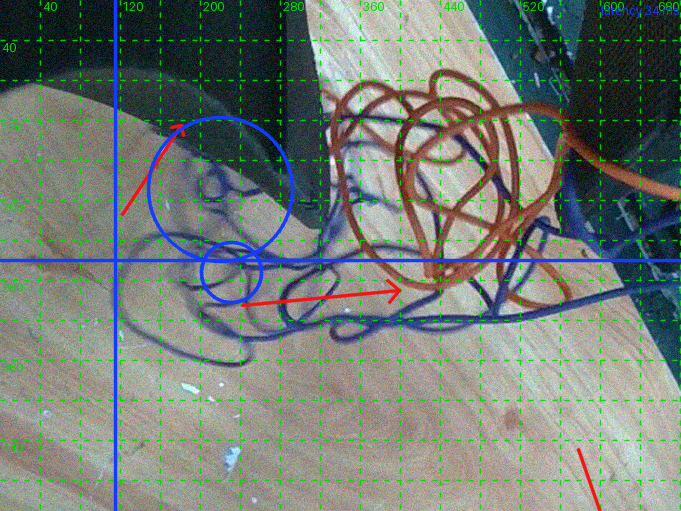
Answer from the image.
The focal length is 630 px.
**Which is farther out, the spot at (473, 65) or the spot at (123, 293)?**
The spot at (473, 65).

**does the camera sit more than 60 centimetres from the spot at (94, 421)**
No.

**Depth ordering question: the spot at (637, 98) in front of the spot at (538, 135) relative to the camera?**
Yes.

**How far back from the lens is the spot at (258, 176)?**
About 11.2 centimetres.

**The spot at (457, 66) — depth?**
About 29.8 centimetres.

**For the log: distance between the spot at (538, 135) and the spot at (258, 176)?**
About 25.3 centimetres.

